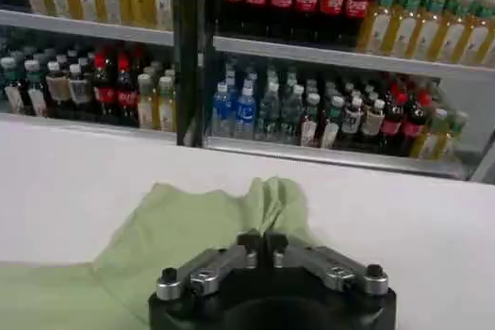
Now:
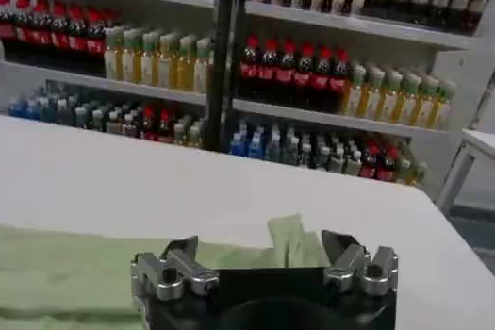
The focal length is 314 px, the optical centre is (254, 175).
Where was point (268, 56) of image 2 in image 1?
out of view
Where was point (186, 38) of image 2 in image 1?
out of view
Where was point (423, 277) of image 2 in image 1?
out of view
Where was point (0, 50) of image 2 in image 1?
out of view
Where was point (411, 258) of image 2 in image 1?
out of view
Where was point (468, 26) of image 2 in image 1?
out of view
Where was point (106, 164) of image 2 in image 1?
out of view
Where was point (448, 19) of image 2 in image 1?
out of view
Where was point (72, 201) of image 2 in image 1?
out of view
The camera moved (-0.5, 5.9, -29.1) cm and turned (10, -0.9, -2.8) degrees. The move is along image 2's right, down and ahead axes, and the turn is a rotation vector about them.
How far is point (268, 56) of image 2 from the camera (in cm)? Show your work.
Same point in image 1: out of view, so can't triangulate
Depth ≈ 120.8 cm
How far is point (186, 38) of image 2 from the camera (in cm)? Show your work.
Same point in image 1: out of view, so can't triangulate
Depth ≈ 122.2 cm
